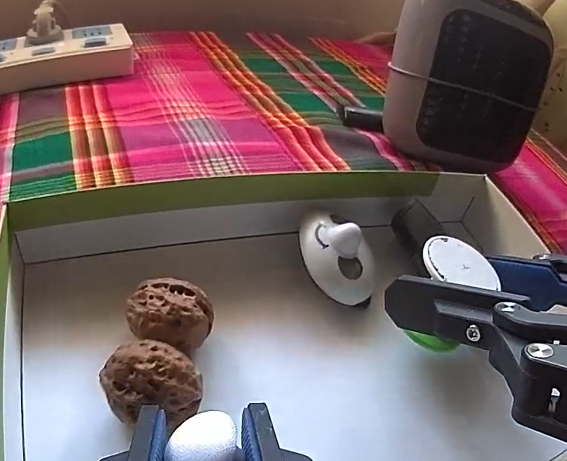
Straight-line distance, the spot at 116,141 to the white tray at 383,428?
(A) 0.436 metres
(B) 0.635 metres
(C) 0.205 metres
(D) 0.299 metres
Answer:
(C)
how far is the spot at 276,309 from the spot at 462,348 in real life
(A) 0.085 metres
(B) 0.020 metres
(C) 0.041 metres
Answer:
(A)
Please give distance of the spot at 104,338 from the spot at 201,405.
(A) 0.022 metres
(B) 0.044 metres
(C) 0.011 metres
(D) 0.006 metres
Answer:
(B)
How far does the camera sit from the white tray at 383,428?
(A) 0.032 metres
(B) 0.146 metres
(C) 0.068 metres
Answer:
(B)
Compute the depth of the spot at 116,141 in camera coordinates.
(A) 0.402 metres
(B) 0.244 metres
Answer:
(B)
